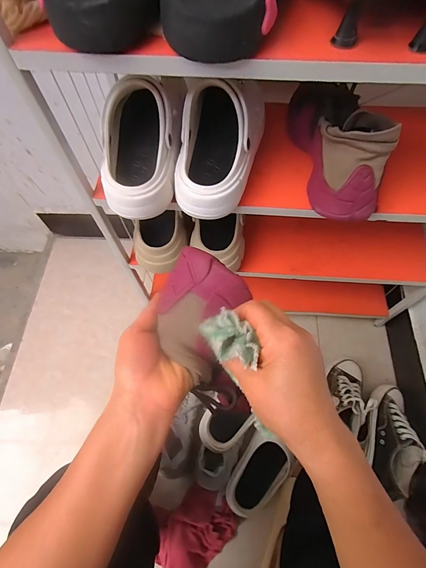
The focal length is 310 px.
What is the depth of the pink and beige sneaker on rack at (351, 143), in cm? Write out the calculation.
Opposite edges: (343, 84), (343, 221)
True size ≈ 18.4 cm
Size in the image = 221 - 84 = 137 px
Distance = focal length · true size / size in the image = 310 · 18.4 / 137 = 41.6 cm
